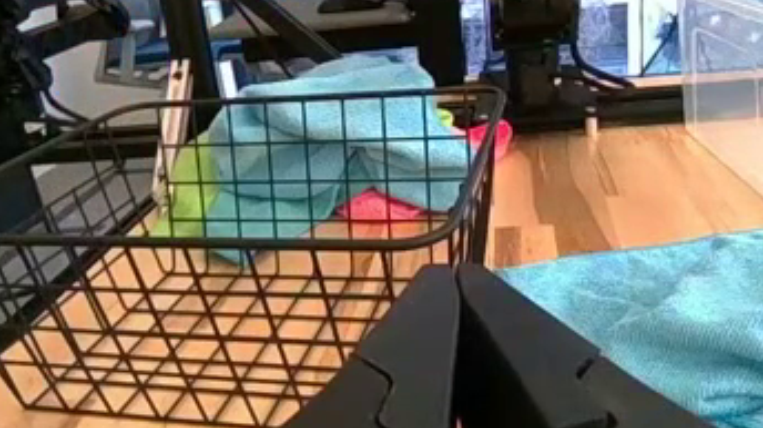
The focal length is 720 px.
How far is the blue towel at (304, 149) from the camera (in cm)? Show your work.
True span ≈ 19.3 cm
Edges: (216, 165), (443, 124)
Span in the image = sqrt((443 - 216)^2 + (165 - 124)^2) = 231 px
Depth = focal length * true span / span in the image = 720 * 19.3 / 231 = 60.2 cm
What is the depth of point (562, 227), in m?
0.538
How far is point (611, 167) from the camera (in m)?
0.640
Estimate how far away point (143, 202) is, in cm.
67.6
